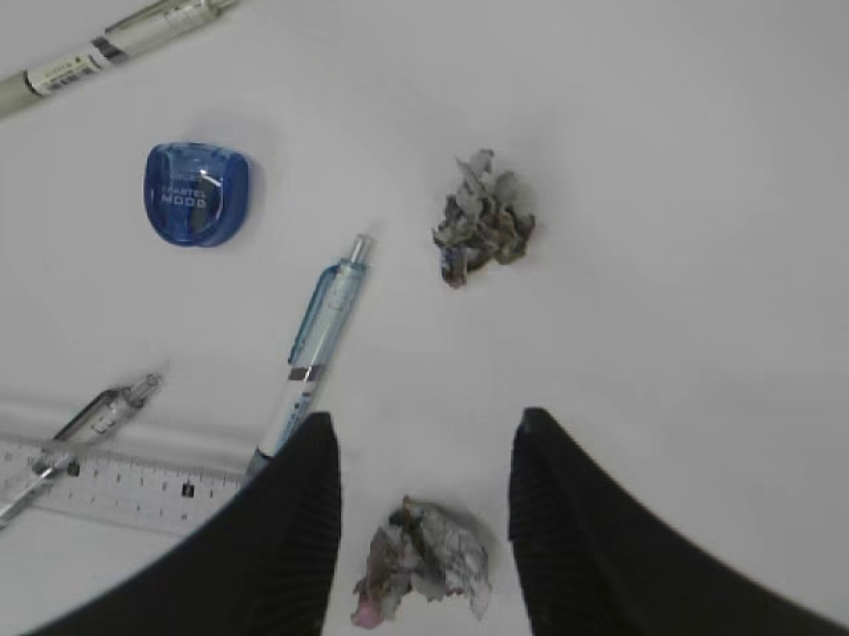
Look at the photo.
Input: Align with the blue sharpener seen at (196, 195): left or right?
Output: Left
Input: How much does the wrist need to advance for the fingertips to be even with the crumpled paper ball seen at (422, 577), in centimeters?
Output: 7.8 cm
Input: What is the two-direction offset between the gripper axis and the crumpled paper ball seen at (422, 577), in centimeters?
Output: Right by 0.2 cm, down by 12.4 cm
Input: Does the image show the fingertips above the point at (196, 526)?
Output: Yes
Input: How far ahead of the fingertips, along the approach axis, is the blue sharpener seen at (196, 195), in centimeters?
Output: 14.6 cm
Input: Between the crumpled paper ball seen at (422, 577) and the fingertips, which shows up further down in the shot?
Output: The crumpled paper ball seen at (422, 577)
